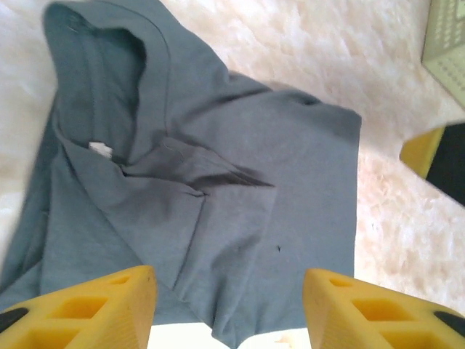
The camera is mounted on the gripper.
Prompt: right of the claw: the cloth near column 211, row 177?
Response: no

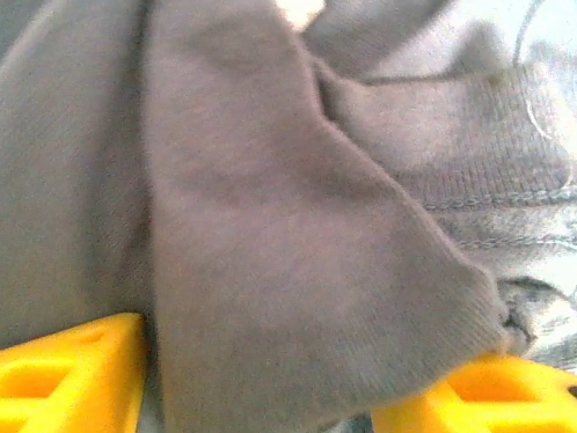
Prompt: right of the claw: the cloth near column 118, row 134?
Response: no

